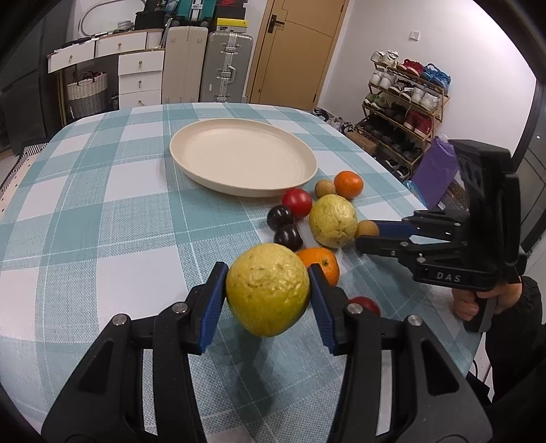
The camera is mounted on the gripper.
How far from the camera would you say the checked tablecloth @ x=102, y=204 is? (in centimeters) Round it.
20 centimeters.
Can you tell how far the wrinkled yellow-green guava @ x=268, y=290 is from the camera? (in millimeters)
95 millimeters.
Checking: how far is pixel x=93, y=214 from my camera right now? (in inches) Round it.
7 inches.
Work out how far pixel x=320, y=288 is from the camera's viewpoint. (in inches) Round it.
4 inches.
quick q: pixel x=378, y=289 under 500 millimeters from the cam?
Yes.
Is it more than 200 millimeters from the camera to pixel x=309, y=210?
Yes.
